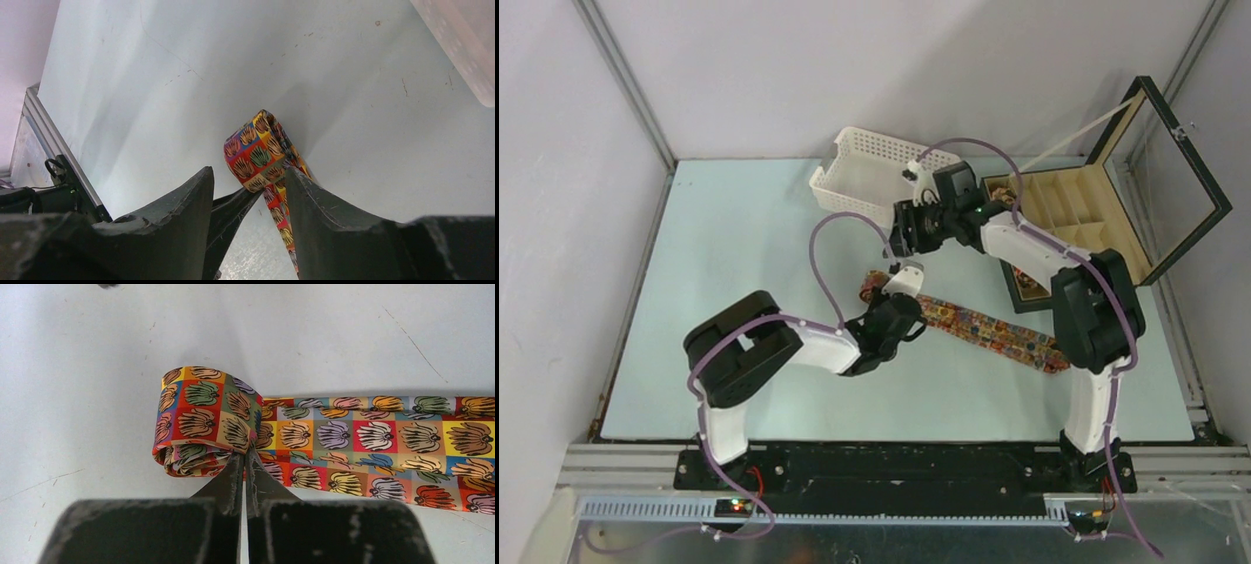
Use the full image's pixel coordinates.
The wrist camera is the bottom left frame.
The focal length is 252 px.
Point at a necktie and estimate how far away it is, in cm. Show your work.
Location: (362, 435)
Opposite edges: (322, 490), (332, 397)
Size in pixels = √((332 - 322)² + (490 - 397)²) = 94 px
Physical size ≈ 5.4 cm
Distance from the camera = focal length × physical size / size in pixels = 252 × 5.4 / 94 = 14.5 cm
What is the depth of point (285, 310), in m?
0.19
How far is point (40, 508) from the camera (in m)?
0.20
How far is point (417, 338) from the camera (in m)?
0.16
